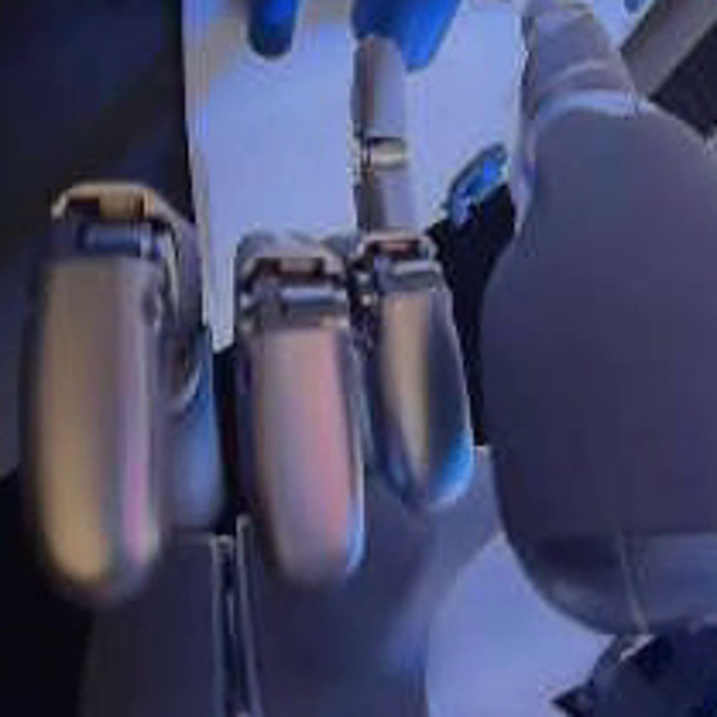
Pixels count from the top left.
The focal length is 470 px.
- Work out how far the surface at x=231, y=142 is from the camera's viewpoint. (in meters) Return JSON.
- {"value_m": 0.174}
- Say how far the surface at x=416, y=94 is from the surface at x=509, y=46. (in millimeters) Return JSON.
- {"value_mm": 67}
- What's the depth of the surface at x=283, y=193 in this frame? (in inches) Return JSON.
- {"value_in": 9.0}
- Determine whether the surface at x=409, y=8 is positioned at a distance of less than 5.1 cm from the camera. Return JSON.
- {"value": false}
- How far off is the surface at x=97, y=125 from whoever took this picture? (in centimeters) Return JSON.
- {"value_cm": 13.1}
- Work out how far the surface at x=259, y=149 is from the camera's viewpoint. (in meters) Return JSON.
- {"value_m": 0.188}
